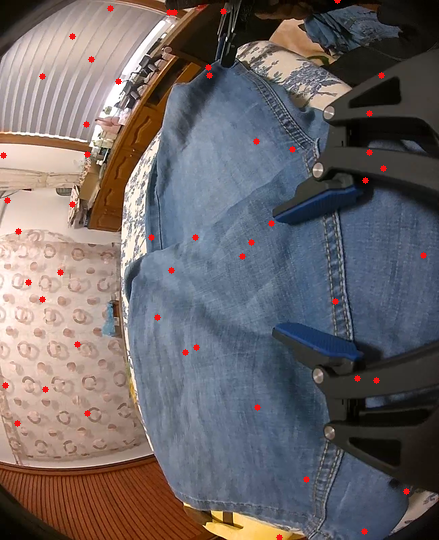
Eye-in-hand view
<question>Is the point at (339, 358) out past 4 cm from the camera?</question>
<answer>yep</answer>
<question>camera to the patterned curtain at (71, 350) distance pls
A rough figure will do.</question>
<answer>It's about 144 cm away.</answer>
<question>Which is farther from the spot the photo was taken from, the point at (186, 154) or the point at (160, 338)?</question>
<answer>The point at (186, 154) lies farther out.</answer>
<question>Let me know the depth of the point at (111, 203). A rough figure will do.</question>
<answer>The point at (111, 203) sits about 171 cm away.</answer>
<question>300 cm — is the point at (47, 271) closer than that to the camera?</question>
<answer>yep</answer>
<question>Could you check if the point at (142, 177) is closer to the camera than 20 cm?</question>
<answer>nope</answer>
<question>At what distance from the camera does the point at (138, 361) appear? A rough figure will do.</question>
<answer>Maybe 17 cm.</answer>
